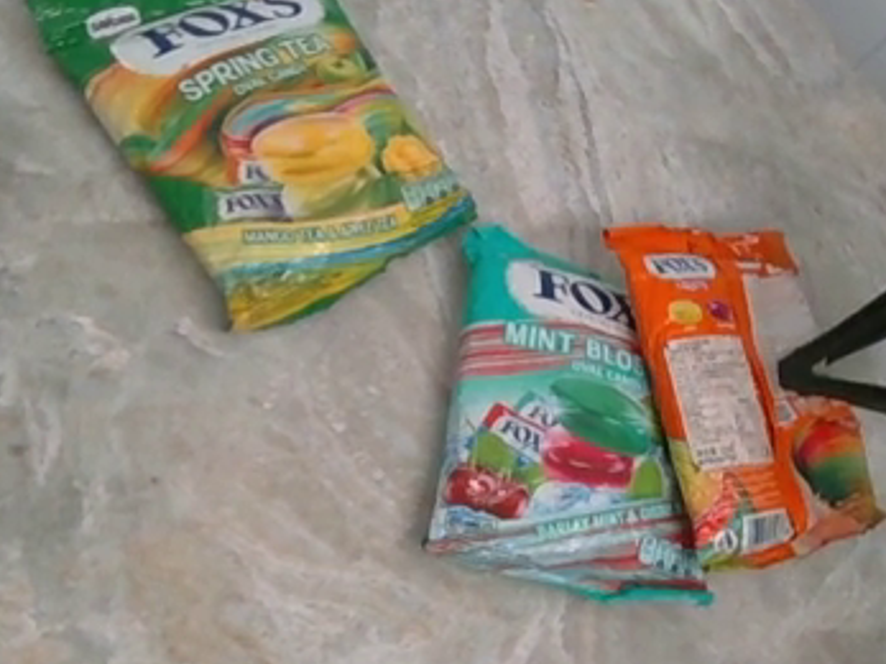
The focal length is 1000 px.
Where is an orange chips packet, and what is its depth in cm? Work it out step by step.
Location: (769, 460)
Edges: (703, 234), (797, 555)
Span in pixels = √((797 - 703)² + (555 - 234)²) = 334 px
True span ≈ 15.7 cm
Depth = focal length × true span / span in pixels = 1000 × 15.7 / 334 = 47.0 cm
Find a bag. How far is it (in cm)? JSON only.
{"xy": [231, 77], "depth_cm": 41.2}
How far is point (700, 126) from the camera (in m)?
0.57
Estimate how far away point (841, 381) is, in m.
0.46
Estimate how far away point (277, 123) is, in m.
0.41
